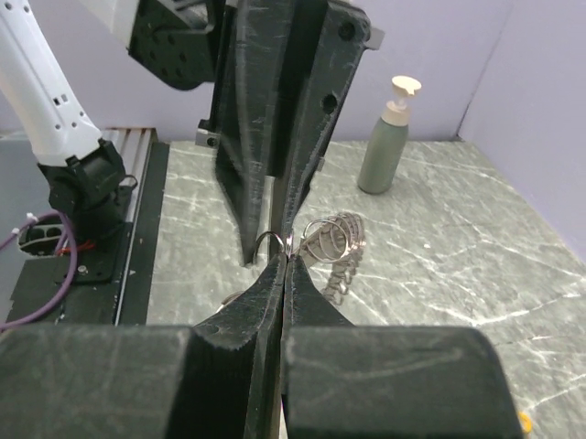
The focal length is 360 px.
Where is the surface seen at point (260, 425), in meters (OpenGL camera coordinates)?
(-0.008, -0.042, -0.072)

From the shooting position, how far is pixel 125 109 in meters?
0.722

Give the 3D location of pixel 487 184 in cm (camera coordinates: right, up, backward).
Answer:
(39.8, 7.1, -75.8)

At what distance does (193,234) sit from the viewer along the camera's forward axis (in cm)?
56.4

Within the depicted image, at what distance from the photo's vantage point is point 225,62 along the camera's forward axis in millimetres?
182

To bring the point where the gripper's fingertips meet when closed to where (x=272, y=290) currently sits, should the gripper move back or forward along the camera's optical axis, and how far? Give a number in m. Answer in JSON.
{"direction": "back", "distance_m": 0.047}

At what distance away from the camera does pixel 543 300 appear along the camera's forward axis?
1.791 feet

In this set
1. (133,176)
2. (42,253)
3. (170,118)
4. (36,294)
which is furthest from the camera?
(170,118)

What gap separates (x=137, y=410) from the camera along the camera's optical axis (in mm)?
30

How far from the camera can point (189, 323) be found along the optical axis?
455 millimetres

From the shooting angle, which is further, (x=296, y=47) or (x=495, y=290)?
(x=495, y=290)

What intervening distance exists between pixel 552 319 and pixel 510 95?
18.54 inches

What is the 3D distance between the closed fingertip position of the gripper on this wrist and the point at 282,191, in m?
0.033

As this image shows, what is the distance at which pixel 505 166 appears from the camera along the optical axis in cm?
78.2

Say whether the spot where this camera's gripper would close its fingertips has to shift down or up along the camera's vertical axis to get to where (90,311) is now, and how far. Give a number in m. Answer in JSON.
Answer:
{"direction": "down", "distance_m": 0.099}

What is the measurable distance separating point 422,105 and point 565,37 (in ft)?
0.934

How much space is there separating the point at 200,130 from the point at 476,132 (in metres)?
0.821

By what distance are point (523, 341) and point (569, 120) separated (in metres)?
0.407

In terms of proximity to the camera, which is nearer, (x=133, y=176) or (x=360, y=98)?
(x=133, y=176)

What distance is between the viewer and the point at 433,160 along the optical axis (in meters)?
0.803

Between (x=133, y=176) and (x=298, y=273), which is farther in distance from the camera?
(x=133, y=176)

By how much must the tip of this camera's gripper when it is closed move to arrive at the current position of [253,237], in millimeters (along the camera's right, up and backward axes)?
(-15, 10, -11)

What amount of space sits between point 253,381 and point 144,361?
25 mm

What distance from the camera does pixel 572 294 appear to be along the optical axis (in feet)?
1.843

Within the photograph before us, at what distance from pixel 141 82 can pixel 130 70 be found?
0.028m

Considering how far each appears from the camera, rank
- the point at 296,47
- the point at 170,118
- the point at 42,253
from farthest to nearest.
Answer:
the point at 170,118 → the point at 42,253 → the point at 296,47

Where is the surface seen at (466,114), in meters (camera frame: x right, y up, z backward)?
(0.412, 0.254, -0.884)
